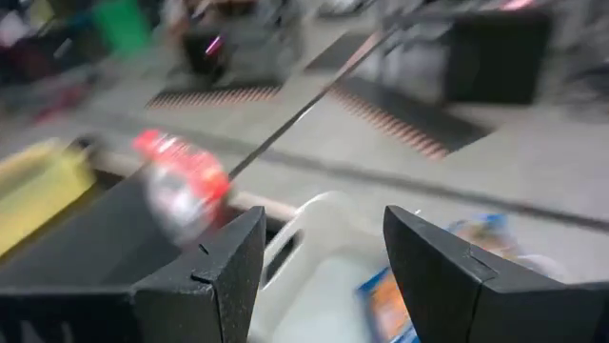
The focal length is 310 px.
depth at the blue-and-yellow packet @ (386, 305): 0.25 m
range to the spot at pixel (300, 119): 2.40 m
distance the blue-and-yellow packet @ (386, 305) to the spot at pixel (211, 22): 3.75 m
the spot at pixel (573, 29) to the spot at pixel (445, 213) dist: 2.55 m
